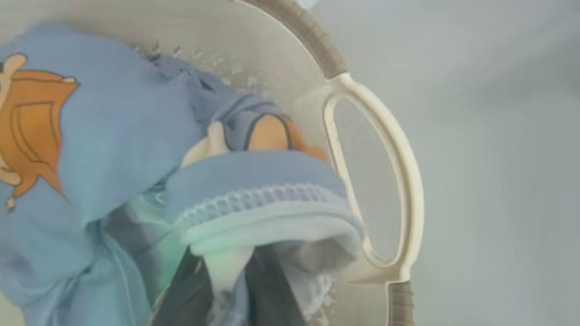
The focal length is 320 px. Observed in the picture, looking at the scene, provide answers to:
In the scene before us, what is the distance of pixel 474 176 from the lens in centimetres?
52.9

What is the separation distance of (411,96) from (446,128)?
8.2 cm

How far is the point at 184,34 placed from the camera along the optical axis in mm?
167

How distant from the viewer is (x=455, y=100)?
54.4cm

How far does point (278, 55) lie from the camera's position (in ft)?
0.609

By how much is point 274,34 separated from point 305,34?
0.017 meters

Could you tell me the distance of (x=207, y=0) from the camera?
156mm

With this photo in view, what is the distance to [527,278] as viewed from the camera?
1.821 feet

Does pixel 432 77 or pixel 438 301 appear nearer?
pixel 438 301

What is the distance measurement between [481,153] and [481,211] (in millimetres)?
96

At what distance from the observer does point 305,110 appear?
19.7cm

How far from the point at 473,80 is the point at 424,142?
0.194 metres

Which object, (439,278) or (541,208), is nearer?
(439,278)

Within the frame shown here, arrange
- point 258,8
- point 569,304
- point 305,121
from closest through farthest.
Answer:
point 258,8, point 305,121, point 569,304

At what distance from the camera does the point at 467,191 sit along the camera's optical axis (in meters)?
0.509

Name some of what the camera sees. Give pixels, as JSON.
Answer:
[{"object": "clothes", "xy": [113, 139]}]

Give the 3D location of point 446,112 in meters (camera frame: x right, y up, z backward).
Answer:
(0.228, 0.073, -0.521)

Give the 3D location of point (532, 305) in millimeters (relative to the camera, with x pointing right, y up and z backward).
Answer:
(389, -231, -546)
